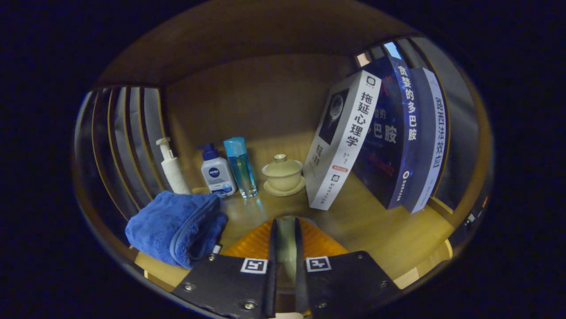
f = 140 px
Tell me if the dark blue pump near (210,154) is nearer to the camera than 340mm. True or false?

True.

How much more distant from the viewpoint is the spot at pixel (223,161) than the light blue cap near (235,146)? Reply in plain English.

By about 37mm.

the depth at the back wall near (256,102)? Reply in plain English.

Close to 296mm.

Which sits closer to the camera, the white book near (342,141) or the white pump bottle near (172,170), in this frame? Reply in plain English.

The white book is in front.

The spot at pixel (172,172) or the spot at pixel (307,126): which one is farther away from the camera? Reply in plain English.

Farther: the spot at pixel (307,126)

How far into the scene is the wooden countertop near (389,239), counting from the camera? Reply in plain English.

Roughly 131mm.

